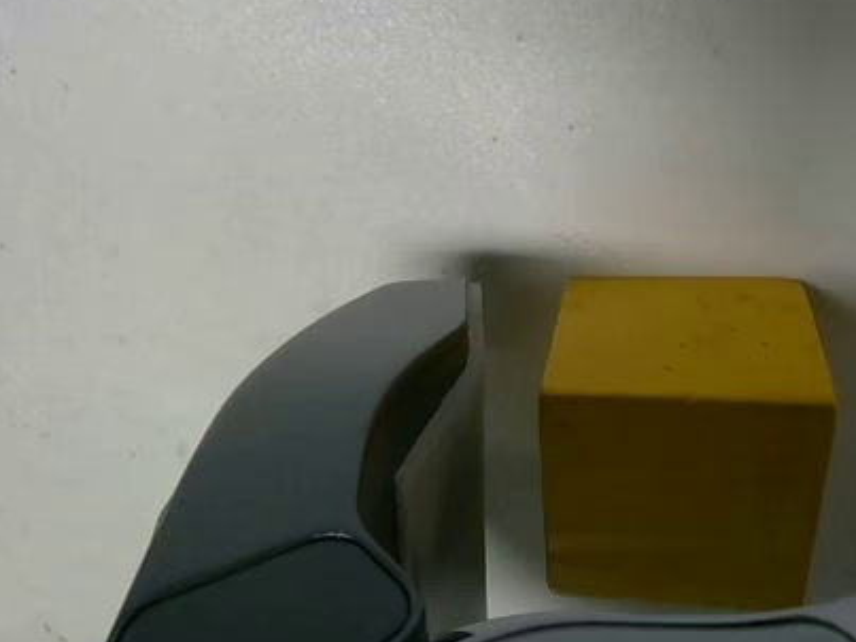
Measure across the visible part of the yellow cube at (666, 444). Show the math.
Actual size ≈ 3.7 cm
Opposite edges: (542, 444), (829, 444)
Size in the image = 829 - 542 = 287 px
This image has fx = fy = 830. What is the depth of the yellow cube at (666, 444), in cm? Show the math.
Depth = focal length × actual size / size in the image = 830 × 3.7 / 287 = 10.7 cm
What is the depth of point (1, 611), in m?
0.240
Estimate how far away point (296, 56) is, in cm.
13.1
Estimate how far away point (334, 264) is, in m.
0.152
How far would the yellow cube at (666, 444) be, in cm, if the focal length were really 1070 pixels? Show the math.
Depth = focal length × actual size / size in the image = 1070 × 3.7 / 287 = 13.8 cm
